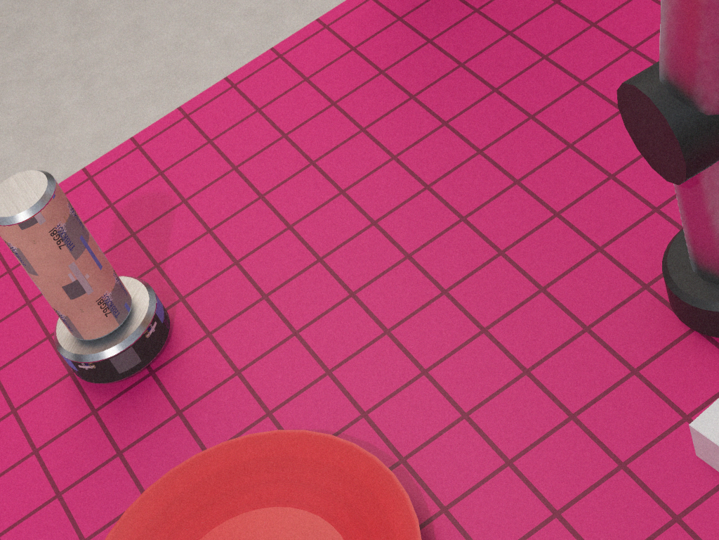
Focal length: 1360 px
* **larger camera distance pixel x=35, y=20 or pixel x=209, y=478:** pixel x=35, y=20
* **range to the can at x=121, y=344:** 39.7 inches
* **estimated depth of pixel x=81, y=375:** 40.7 inches
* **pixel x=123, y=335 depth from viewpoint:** 39.9 inches
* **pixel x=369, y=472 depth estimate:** 34.5 inches
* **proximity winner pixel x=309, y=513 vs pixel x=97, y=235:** pixel x=309, y=513
